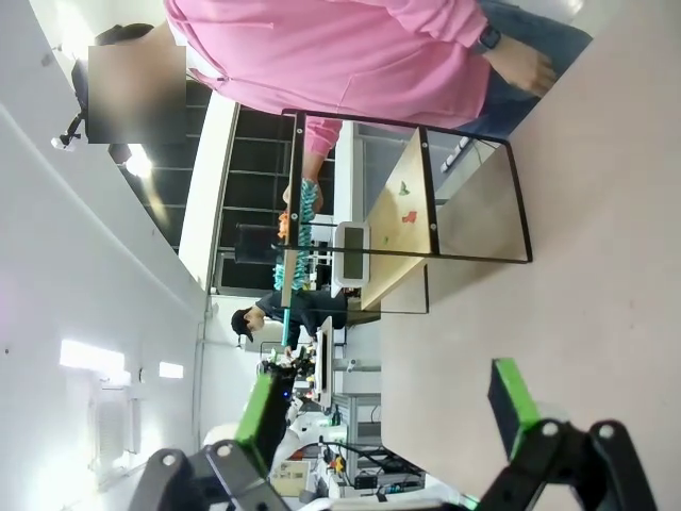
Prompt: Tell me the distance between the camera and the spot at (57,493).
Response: 1.87 meters

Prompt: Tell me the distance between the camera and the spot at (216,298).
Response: 5.33 meters

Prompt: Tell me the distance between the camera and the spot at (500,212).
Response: 0.61 meters

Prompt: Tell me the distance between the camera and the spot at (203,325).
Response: 5.33 meters

